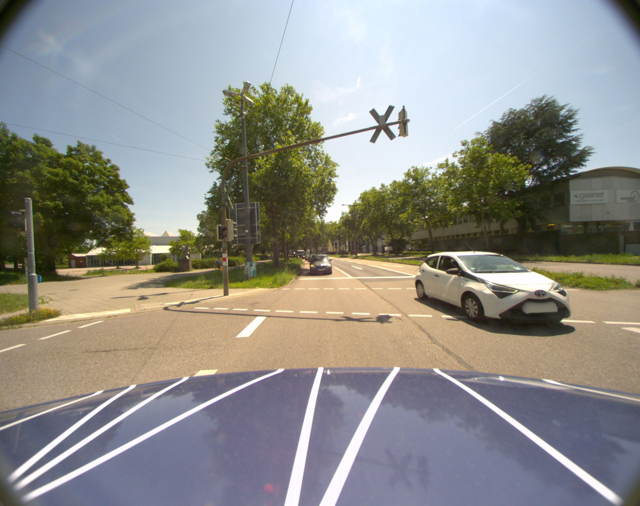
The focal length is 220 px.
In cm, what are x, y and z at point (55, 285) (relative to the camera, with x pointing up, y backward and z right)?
(-210, -1580, -1867)

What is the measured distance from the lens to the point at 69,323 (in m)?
6.15

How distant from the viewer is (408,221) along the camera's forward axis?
46.5m

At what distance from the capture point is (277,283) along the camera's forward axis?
467 inches

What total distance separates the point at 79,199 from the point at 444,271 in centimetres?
2712

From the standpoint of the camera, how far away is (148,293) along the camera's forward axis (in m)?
11.5

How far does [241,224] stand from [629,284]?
18.0m

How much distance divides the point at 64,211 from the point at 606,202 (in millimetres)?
52923

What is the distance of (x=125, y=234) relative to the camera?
23414 millimetres

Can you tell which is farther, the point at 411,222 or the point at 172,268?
the point at 411,222

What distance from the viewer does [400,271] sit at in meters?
17.3

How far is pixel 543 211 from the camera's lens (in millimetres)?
24336

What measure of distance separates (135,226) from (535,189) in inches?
1747

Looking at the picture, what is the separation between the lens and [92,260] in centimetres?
7131

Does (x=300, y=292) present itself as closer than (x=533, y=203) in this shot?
Yes

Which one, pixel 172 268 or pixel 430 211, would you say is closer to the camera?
pixel 172 268

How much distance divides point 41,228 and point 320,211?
22085 mm

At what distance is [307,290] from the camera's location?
10388 millimetres

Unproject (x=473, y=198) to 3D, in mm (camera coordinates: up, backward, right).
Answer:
(6102, -23858, 16203)

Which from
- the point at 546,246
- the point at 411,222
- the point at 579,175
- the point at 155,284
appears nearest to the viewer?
the point at 155,284

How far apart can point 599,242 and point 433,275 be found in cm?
3080

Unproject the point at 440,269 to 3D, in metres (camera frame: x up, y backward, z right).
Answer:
(-0.38, -5.85, 3.10)

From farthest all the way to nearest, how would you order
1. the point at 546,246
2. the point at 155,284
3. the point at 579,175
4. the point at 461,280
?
the point at 546,246 → the point at 579,175 → the point at 155,284 → the point at 461,280
